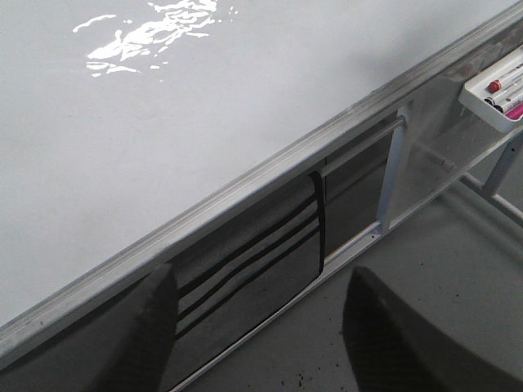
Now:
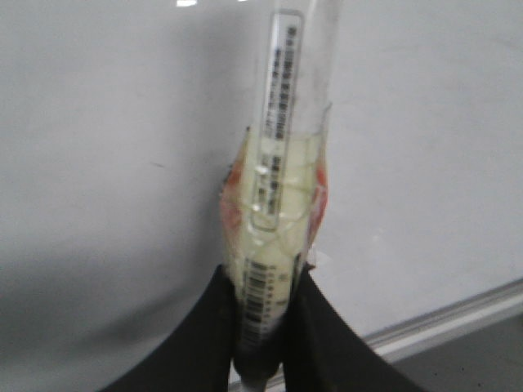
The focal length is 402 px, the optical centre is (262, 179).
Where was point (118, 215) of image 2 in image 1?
[62, 145]
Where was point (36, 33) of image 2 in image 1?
[2, 70]
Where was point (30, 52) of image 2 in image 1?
[2, 79]
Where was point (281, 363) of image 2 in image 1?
on the gripper
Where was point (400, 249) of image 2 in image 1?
[224, 135]
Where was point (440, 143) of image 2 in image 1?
[217, 73]
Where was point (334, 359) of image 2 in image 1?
on the gripper
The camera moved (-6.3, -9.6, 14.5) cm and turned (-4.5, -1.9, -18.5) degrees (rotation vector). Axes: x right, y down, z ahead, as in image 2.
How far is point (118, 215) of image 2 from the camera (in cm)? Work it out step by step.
Same point in image 1: (62, 145)
Lens distortion: small
Corrected for the turn = (62, 145) rotated by (4.5, 1.9, 18.5) degrees = (101, 54)
Disparity in y = 54 - 215 = -161 px
Pixels from centre = 54 - 179 = -125 px
Depth = (focal length · move down - pixels from centre · move ahead) / disparity = (402 · (-9.6) - (-125) · 14.5) / (-161) = (-3859.2 - (-1812.5)) / (-161) = -2046.7 / (-161) = 12.7 cm
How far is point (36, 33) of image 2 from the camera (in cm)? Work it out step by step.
Same point in image 1: (2, 70)
Lens distortion: small
Corrected for the turn = (2, 70) rotated by (4.5, 1.9, 18.5) degrees = (66, -38)
Disparity in y = -38 - 33 = -71 px
Pixels from centre = -38 - 179 = -217 px
Depth = (focal length · move down - pixels from centre · move ahead) / disparity = (402 · (-9.6) - (-217) · 14.5) / (-71) = (-3859.2 - (-3146.5)) / (-71) = -712.7 / (-71) = 10.0 cm
